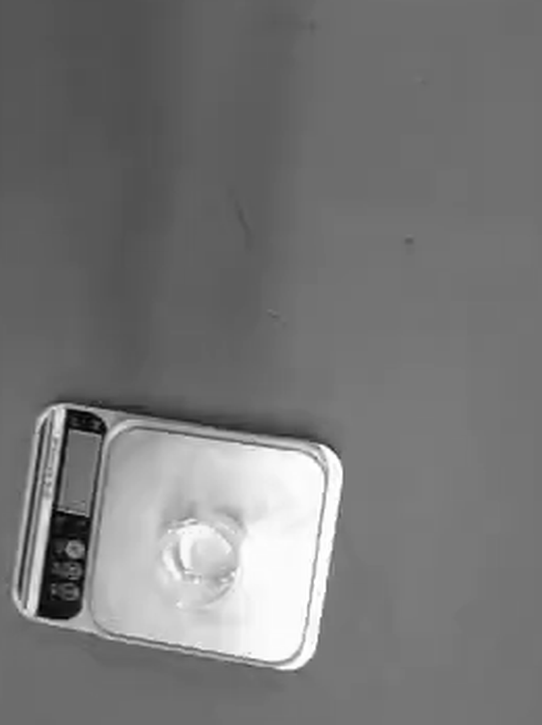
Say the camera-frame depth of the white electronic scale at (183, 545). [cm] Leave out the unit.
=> 49.2
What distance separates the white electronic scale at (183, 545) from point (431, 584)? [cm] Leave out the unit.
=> 16.2
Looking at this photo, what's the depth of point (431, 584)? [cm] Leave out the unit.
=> 51.6
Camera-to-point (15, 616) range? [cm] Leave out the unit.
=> 53.2
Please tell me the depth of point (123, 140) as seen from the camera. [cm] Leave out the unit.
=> 54.3
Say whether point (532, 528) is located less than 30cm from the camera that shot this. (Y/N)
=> N.
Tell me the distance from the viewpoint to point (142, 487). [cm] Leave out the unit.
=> 50.3
